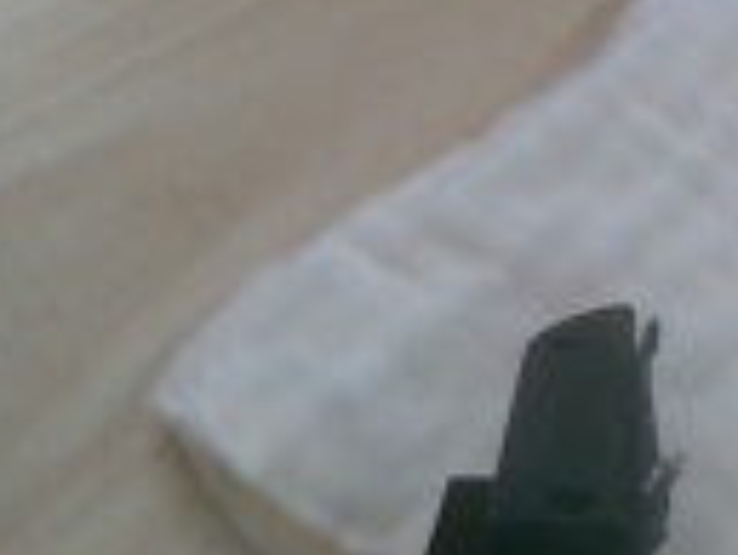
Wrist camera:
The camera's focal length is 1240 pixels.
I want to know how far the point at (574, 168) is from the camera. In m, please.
0.167

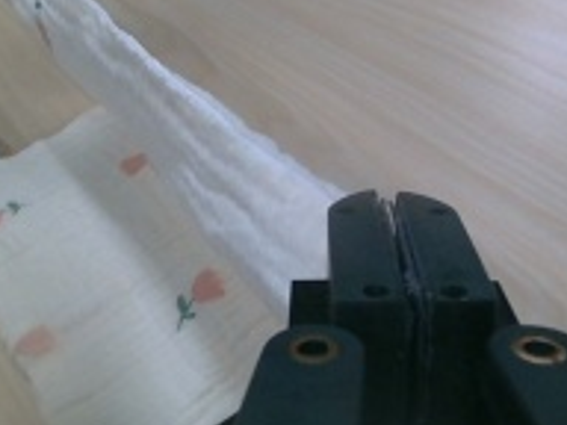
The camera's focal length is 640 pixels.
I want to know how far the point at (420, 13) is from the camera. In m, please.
0.378

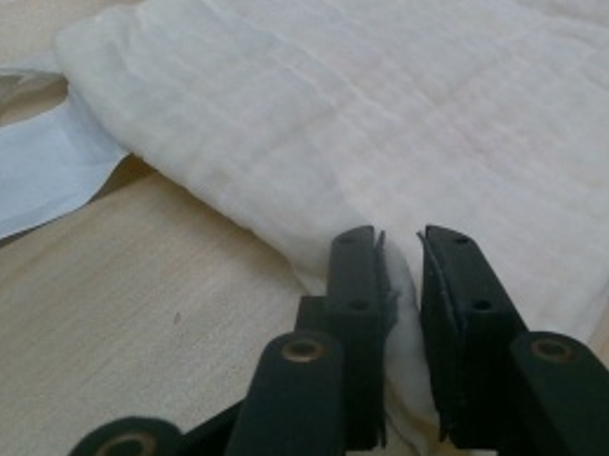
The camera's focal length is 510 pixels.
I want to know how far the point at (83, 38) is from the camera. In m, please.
0.122

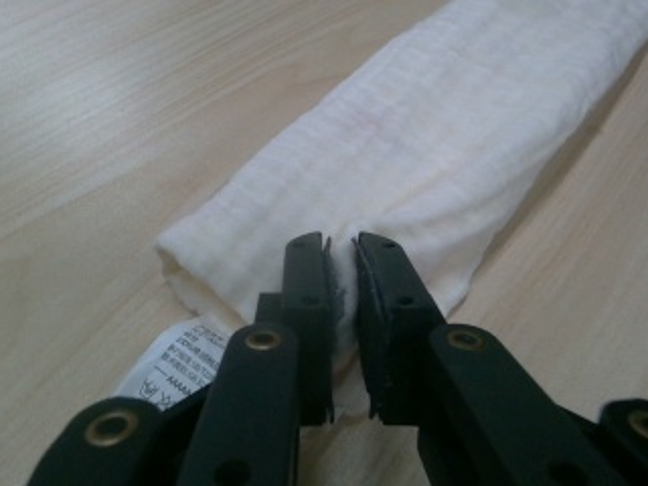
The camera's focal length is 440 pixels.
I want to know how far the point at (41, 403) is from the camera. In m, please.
0.098

